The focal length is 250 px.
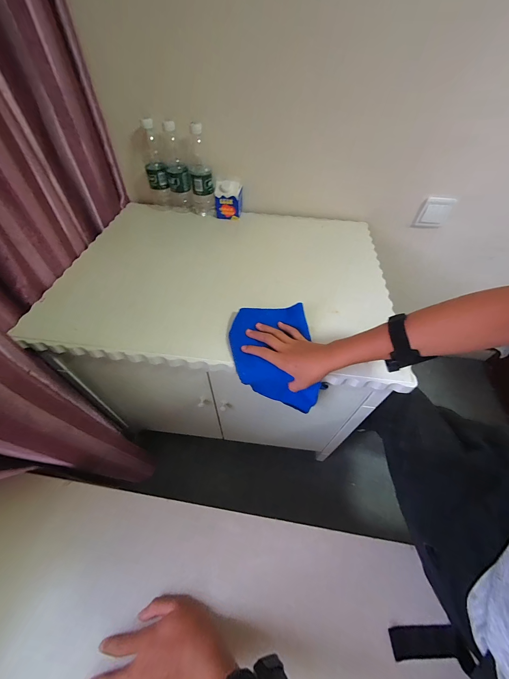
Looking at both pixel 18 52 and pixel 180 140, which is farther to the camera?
pixel 180 140

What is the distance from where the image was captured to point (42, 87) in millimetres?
525

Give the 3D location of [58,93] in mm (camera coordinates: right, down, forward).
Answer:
(-422, -528, 544)

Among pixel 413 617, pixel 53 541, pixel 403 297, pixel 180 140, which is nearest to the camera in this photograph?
pixel 413 617

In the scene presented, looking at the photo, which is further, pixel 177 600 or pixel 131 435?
pixel 131 435

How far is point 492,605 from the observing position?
0.279m

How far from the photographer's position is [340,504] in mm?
870

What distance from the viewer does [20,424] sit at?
0.396 m

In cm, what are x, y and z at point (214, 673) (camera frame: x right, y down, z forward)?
(-4.8, 40.8, 31.0)

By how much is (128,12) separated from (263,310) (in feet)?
2.351

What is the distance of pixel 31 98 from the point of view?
1.724 ft

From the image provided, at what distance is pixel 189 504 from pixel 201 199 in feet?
2.639

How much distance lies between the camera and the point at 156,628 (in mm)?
352

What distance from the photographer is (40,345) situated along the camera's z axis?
506 mm

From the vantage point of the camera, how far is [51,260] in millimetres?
596

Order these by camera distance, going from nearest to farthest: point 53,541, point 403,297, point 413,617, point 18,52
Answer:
point 413,617 < point 53,541 < point 18,52 < point 403,297

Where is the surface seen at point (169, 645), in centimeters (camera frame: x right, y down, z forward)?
(-11.3, 40.5, 33.6)

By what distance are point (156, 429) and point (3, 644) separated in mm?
581

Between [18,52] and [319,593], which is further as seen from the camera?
[18,52]

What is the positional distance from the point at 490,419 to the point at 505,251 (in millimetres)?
765

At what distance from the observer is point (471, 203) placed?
75.4cm

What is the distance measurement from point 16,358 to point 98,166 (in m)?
0.544

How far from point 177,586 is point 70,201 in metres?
0.889
